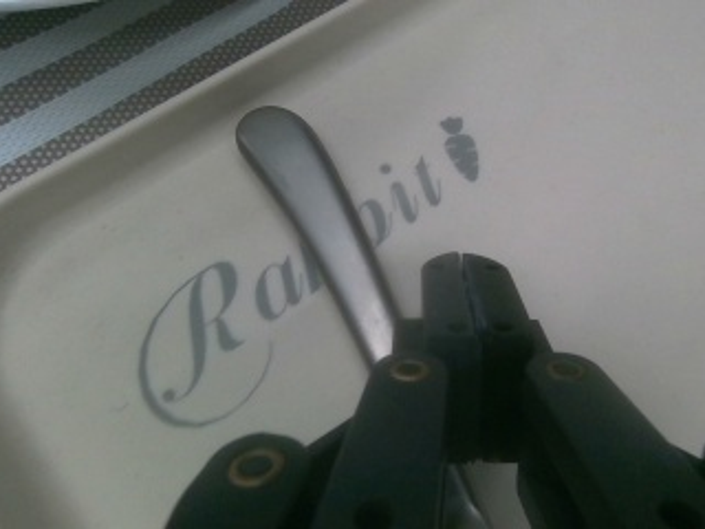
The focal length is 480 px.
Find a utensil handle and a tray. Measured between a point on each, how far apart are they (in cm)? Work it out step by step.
Utensil handle: at (316, 217), depth ≈ 11.4 cm
Tray: at (47, 298), depth ≈ 10.6 cm
Difference in the image plane ≈ 6.2 cm
Depth difference = 11.4 − 10.6 = 0.8 cm
Straight-line distance = √(difference in the image plane² + depth difference²) = √(6.2² + 0.8²) = 6.3 cm
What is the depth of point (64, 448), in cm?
9.7
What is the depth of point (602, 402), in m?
0.063
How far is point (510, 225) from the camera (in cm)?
12.2
